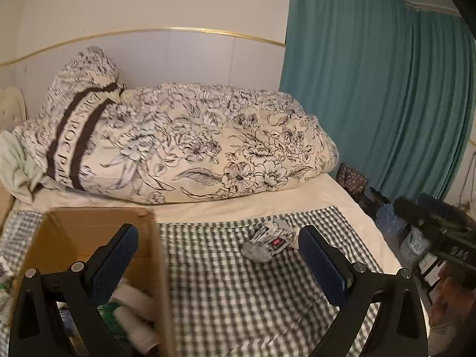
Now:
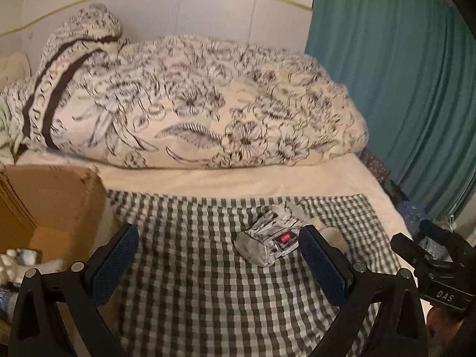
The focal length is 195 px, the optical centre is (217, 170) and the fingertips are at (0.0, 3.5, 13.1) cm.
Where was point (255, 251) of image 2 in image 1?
[257, 252]
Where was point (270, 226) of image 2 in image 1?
[265, 235]
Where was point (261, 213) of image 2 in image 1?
[257, 228]
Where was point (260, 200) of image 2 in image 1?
[254, 220]
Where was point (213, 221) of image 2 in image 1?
[223, 238]
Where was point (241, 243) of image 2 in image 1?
[247, 249]
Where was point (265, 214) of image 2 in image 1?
[260, 228]
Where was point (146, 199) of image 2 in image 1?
[170, 227]
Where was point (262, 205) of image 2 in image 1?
[257, 223]
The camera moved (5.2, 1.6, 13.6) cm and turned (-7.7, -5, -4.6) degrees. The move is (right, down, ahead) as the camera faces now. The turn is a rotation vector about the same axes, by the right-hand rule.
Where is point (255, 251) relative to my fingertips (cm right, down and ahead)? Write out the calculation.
Match in image 1: (257, 252)
Lens distortion: too large to triangulate
Depth by eye ~ 25.5 cm
Right of the camera ~ 5.3 cm
Down from the camera ~ 11.3 cm
From the fingertips = (right, down, depth) - fingertips = (5.3, 11.3, 25.5) - (0.0, 3.5, 13.1) = (5.3, 7.8, 12.4) cm
Would closing now pinch that exact spot? no
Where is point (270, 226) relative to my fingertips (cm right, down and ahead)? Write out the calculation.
Match in image 1: (265, 235)
Lens distortion: too large to triangulate
Depth by eye ~ 28.0 cm
Right of the camera ~ 8.1 cm
Down from the camera ~ 8.5 cm
From the fingertips = (right, down, depth) - fingertips = (8.1, 8.5, 28.0) - (0.0, 3.5, 13.1) = (8.1, 5.0, 14.9) cm
Would closing now pinch that exact spot? no
